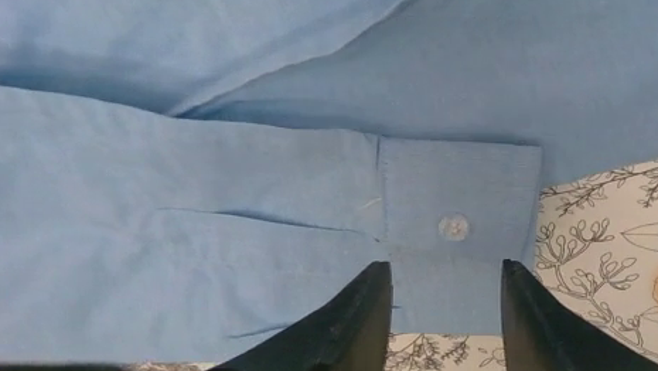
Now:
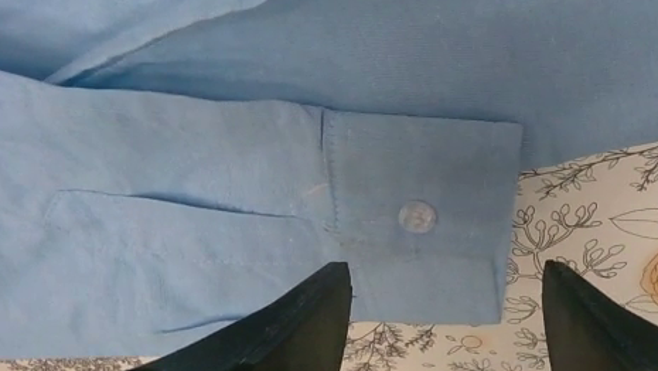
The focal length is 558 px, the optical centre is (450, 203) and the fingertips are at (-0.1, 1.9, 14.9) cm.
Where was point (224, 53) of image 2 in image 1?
[303, 92]
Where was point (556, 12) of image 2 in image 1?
[567, 55]
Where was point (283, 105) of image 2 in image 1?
[347, 133]
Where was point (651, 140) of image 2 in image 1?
[647, 160]
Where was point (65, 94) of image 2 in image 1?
[178, 124]
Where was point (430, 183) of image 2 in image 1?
[464, 197]
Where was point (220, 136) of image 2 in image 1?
[294, 159]
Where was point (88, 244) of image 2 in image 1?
[175, 256]
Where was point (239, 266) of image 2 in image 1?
[300, 276]
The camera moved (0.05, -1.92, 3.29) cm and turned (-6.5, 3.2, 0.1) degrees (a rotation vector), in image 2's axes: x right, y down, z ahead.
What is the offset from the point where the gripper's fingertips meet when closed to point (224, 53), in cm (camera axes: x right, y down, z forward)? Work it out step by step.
Same point in image 1: (303, 92)
Lens distortion: small
With the camera's turn undone = (303, 92) rotated by (6.5, -3.2, -0.1) degrees = (264, 22)
Disparity in x = 264 - 224 = 40 px
Pixels from centre = 264 - 450 = -186 px
Depth = (focal length · move right - pixels from centre · move ahead) / disparity = (558 · 0.05 - (-186) · 3.29) / 40 = (27.9 - (-611.94)) / 40 = 639.84 / 40 = 16.0 cm
Right of the camera = (x - centre x) · depth / focal length = (224 - 450) · 16.0 / 558 = -6.5 cm
Down from the camera = (y - centre y) · depth / focal length = (53 - 203) · 16.0 / 558 = -4.3 cm
Offset = (right, down, depth) - fingertips = (-6.5, -4.3, 16.0) - (-0.1, 1.9, 14.9) = (-6.4, -6.2, 1.1) cm
Would the fingertips close on that exact spot? no
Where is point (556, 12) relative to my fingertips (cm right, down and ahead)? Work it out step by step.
Same point in image 1: (567, 55)
Lens distortion: small
With the camera's turn undone = (567, 55) rotated by (6.5, -3.2, -0.1) degrees = (538, -13)
Disparity in y = -13 - 12 = -25 px
Pixels from centre = -13 - 203 = -216 px
Depth = (focal length · move down - pixels from centre · move ahead) / disparity = (558 · (-1.92) - (-216) · 3.29) / (-25) = (-1071.36 - (-710.64)) / (-25) = -360.72 / (-25) = 14.4 cm
Right of the camera = (x - centre x) · depth / focal length = (556 - 450) · 14.4 / 558 = 2.7 cm
Down from the camera = (y - centre y) · depth / focal length = (12 - 203) · 14.4 / 558 = -4.9 cm
Offset = (right, down, depth) - fingertips = (2.7, -4.9, 14.4) - (-0.1, 1.9, 14.9) = (2.8, -6.8, -0.5) cm
Would the fingertips close on that exact spot? no
